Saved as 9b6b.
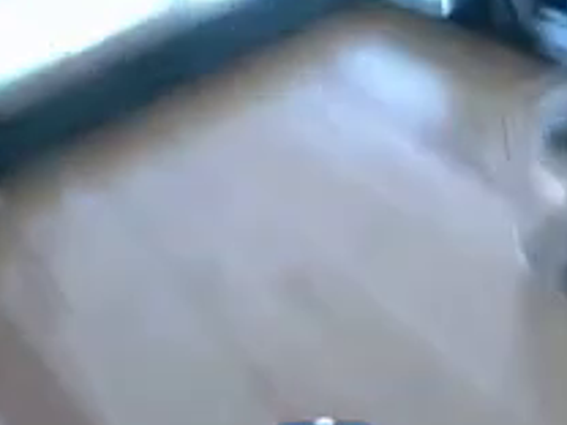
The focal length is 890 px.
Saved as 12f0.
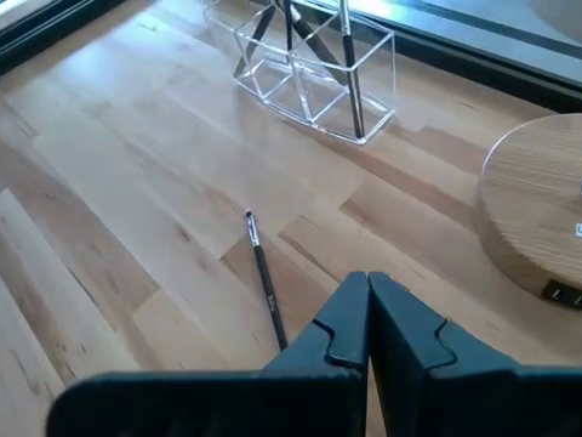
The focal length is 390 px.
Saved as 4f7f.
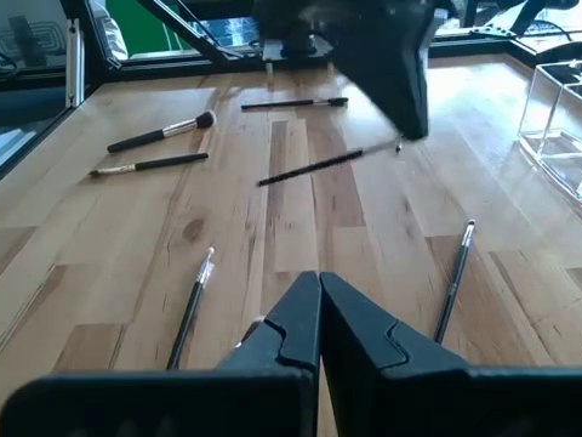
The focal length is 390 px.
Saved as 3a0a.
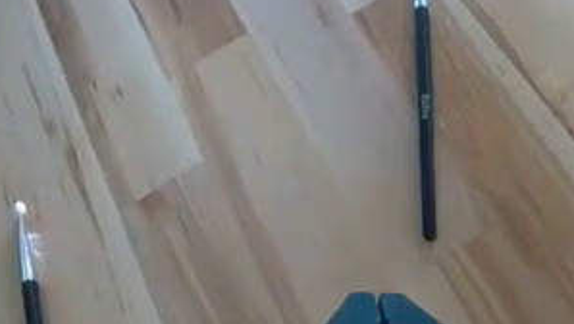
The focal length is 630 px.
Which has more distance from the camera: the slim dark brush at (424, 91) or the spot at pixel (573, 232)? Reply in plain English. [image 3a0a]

The slim dark brush at (424, 91) is the more distant one.

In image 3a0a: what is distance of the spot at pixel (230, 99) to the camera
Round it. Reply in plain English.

Estimated at 29 centimeters.

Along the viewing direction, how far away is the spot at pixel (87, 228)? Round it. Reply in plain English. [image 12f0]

The camera is 37 centimeters from the spot at pixel (87, 228).

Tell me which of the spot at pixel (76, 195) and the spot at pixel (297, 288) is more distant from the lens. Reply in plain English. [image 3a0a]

The spot at pixel (76, 195), by depth.

